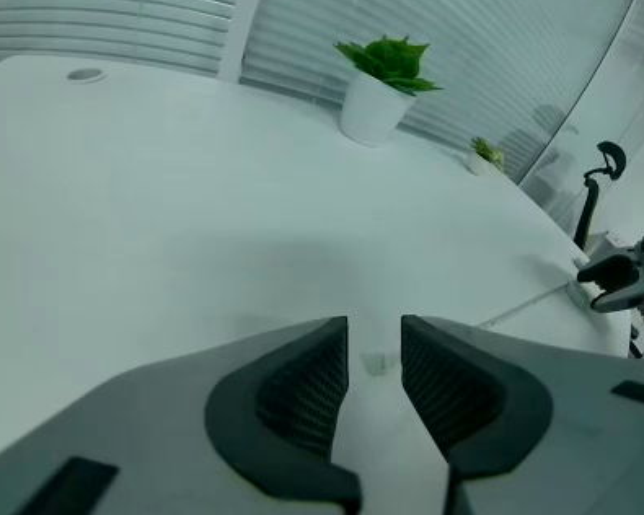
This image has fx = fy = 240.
[request] Which is at a greater distance from the camera, pixel [233, 224] or the tape at [519, 308]?
[reply] the tape at [519, 308]
[request] What's the depth of pixel [207, 43] in this frame? No need to be exact. Write numbers in words.
[reply] eleven inches
[request] farther from camera: pixel [220, 13] than pixel [535, 23]? Reply YES or NO.
[reply] NO
[request] What's the camera depth reading for pixel [235, 310]? No need to be exact. Write numbers in words.
[reply] six inches
[request] What's the camera's distance to pixel [227, 250]? No need to be exact. Write numbers in words.
[reply] seven inches
[request] Report the point-to-point distance between pixel [471, 66] and the tape at [519, 308]. No need to be exact. Write numbers in words.
[reply] twenty-two inches
[request] Estimate the distance that separates pixel [235, 310] and pixel [220, 13]. No need to be exact. Write numbers in words.
[reply] sixteen inches
[request] Find the distance between pixel [471, 66] and the camera. No need to be exact. Write numbers in words.
[reply] sixteen inches
